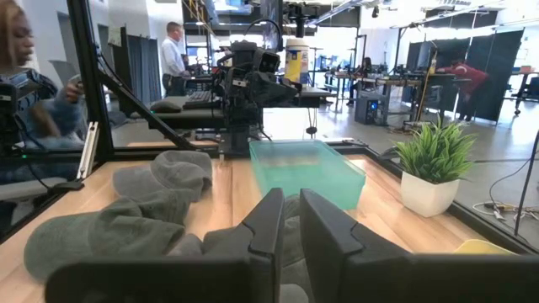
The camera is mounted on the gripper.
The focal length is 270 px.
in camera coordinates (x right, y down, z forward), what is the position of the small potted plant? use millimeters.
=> 274, 17, 446
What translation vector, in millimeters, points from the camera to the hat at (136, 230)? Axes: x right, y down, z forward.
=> -165, 96, 337
